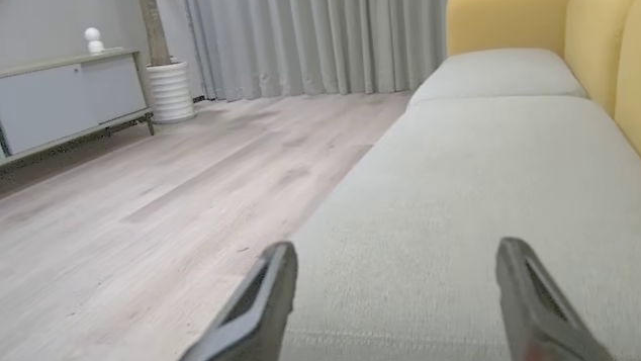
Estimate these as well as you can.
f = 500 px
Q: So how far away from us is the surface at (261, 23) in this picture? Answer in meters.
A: 3.797 m
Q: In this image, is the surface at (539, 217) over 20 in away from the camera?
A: yes
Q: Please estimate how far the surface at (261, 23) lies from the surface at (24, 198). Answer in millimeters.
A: 2131 mm
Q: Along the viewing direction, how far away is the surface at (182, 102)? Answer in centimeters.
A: 338.2 cm
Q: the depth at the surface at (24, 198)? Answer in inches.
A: 88.2 in
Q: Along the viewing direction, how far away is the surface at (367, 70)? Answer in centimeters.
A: 362.5 cm
